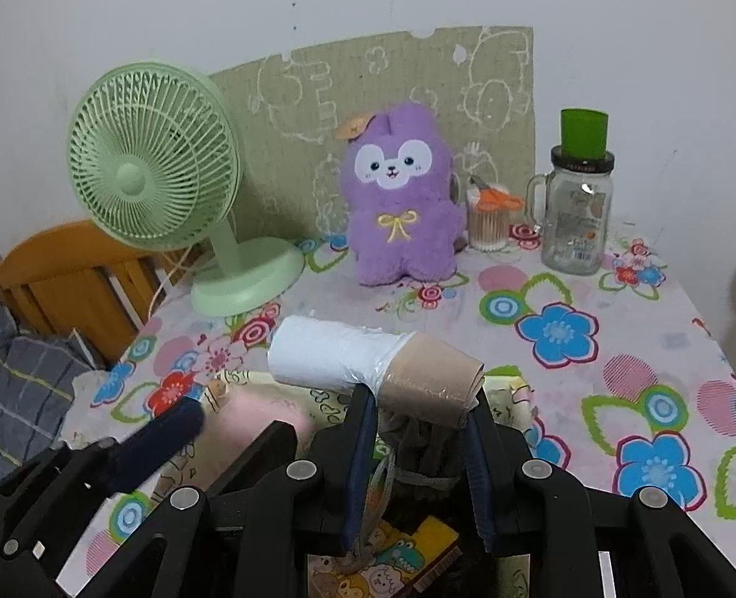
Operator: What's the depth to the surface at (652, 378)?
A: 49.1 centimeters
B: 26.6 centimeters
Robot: B: 26.6 centimeters
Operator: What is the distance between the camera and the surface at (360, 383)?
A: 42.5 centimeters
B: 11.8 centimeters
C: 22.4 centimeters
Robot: B: 11.8 centimeters
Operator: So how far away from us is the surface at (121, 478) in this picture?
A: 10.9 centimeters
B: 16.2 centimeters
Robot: A: 10.9 centimeters
